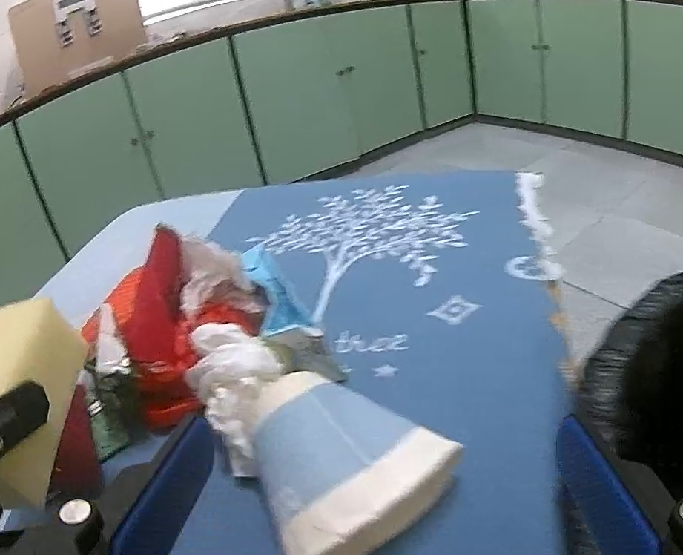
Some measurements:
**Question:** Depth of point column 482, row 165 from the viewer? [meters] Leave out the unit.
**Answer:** 1.86

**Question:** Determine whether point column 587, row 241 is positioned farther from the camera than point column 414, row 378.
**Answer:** yes

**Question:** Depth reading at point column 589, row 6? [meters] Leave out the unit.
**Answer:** 1.54

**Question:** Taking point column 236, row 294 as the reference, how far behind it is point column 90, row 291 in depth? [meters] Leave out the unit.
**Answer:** 0.15

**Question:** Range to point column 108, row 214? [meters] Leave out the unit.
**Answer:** 1.52

